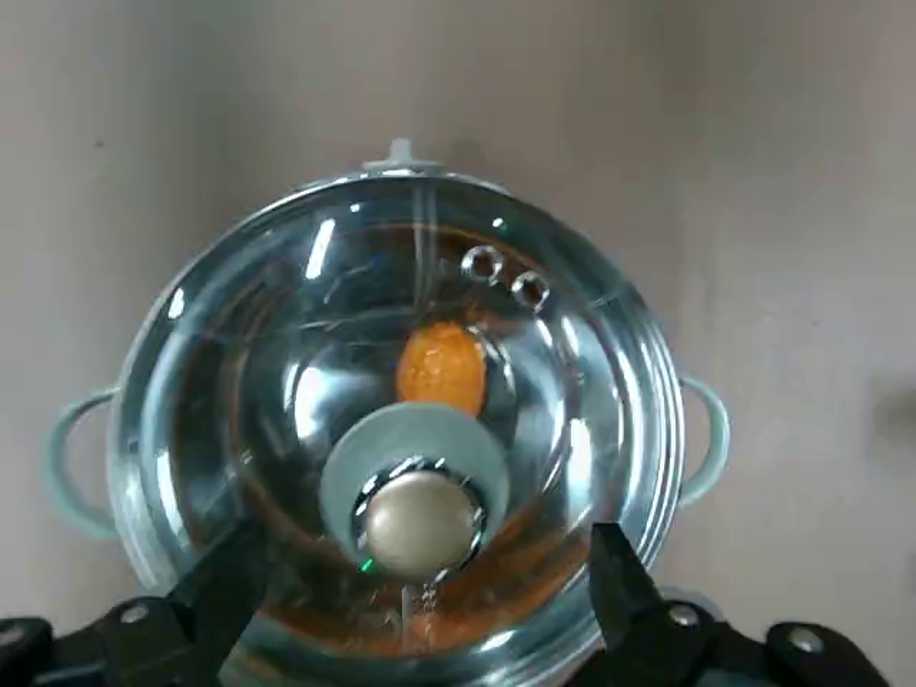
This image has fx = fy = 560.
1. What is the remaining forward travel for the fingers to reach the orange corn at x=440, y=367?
0.130 meters
